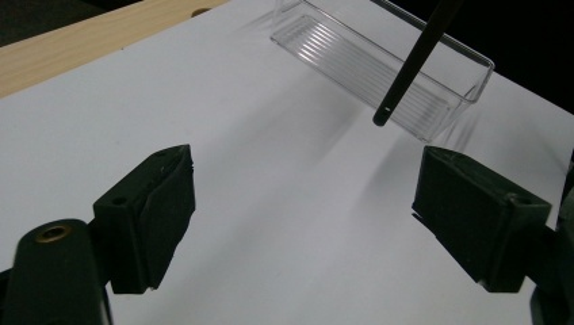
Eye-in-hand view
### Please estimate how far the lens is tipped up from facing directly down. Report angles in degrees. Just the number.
34

